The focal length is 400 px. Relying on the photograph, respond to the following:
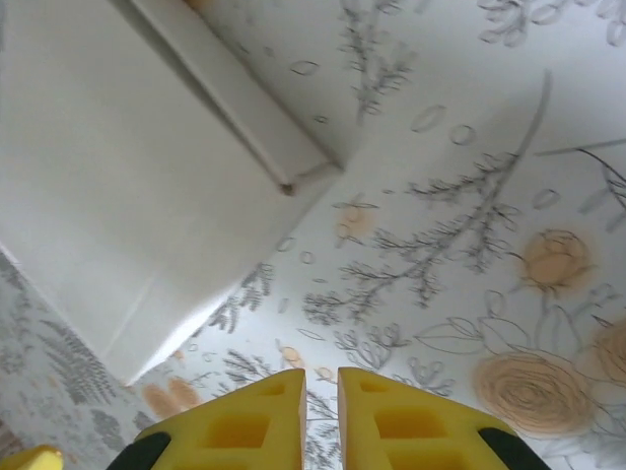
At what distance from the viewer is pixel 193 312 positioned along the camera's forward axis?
0.567ft

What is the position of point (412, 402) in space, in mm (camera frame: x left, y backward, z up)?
(-18, -72, -30)

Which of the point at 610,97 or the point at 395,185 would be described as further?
the point at 395,185

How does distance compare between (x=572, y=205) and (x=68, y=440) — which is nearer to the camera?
(x=572, y=205)

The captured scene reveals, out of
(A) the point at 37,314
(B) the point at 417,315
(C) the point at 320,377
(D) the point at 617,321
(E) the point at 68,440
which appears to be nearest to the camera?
(D) the point at 617,321

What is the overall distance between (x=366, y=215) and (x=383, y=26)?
0.062m

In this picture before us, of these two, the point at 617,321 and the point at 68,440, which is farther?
the point at 68,440

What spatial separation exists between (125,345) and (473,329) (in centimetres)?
18.0

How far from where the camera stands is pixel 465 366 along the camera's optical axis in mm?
152

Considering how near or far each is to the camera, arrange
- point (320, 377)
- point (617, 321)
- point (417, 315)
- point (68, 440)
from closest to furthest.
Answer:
1. point (617, 321)
2. point (417, 315)
3. point (320, 377)
4. point (68, 440)

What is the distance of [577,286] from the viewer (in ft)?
0.392

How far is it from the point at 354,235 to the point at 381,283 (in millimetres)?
22

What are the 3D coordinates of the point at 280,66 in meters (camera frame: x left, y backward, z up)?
(0.011, -0.137, 0.059)

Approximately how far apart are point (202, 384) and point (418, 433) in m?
0.216

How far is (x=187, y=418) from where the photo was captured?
0.068 meters

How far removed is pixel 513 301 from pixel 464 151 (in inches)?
2.12

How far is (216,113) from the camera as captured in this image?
0.124 m

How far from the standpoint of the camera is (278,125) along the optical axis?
0.433ft

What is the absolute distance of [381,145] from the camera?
0.131 meters

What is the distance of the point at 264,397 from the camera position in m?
0.075

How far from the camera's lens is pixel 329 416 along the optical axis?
207mm

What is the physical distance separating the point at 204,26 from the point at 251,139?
0.177ft

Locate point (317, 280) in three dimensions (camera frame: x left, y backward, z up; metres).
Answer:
(-0.002, -0.171, -0.020)
